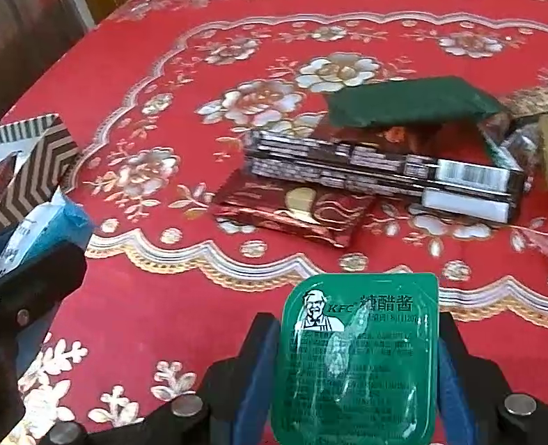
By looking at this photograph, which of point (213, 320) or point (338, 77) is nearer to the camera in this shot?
point (213, 320)

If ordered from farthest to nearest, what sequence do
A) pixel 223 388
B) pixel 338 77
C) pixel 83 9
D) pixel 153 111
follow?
pixel 83 9 → pixel 153 111 → pixel 338 77 → pixel 223 388

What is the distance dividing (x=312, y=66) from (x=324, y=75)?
0.018 m

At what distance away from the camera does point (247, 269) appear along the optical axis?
0.689ft

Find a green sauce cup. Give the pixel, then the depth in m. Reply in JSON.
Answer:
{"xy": [357, 368], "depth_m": 0.103}

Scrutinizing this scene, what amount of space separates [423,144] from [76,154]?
26.5 cm

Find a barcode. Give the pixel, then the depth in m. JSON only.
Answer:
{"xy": [473, 176], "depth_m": 0.179}

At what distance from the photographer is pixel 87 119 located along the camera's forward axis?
357 millimetres

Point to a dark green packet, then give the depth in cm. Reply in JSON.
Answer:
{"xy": [409, 99], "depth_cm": 20.8}

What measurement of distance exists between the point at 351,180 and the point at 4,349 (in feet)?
0.549

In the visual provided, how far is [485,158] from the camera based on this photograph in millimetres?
211

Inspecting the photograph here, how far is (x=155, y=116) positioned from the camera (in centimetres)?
32.1

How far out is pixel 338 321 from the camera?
111mm

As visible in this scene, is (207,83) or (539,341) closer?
(539,341)

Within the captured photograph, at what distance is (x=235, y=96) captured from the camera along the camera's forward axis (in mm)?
306

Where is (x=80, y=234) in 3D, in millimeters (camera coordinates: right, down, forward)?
(-74, 5, 152)

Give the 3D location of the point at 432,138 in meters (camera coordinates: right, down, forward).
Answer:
(0.080, -0.043, 0.205)

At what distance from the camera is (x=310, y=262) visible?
20.2 centimetres

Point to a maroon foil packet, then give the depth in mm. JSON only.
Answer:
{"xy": [299, 211], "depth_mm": 207}

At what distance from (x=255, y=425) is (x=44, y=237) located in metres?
0.106

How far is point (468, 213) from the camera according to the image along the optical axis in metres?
0.186
